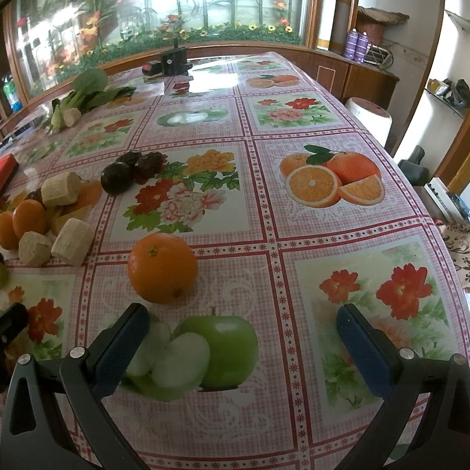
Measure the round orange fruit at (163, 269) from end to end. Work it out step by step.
Physical span ≈ 3.4 cm
Edge pixels: (145, 236), (178, 298)
Span in the image = √((178 - 145)² + (298 - 236)²) = 70 px
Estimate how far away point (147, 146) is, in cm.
19.7
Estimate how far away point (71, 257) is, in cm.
10.9
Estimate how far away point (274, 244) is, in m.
0.132
